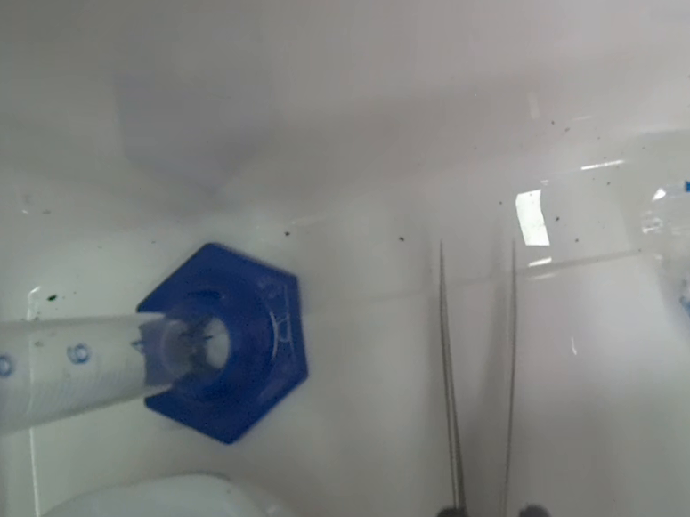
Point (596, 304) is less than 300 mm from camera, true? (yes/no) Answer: yes
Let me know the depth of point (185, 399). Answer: 158 mm
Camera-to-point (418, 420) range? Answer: 144 mm
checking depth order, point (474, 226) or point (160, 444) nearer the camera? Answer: point (474, 226)
